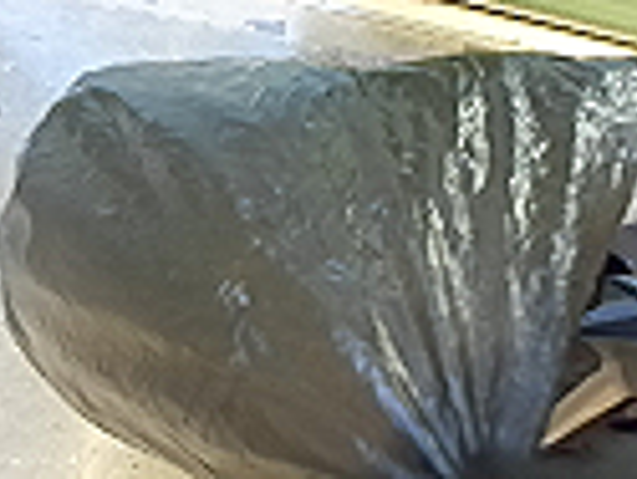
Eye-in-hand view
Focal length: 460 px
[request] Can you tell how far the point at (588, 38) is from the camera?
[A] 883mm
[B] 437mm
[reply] [A] 883mm
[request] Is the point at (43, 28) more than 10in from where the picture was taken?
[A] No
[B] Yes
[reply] [B] Yes
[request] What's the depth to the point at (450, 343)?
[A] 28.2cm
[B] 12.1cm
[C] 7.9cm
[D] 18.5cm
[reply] [B] 12.1cm
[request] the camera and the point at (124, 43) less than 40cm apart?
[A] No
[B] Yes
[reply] [A] No
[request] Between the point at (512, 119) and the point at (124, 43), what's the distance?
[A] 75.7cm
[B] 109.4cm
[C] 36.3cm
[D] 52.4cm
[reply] [A] 75.7cm
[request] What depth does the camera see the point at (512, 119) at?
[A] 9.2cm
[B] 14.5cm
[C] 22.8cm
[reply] [B] 14.5cm
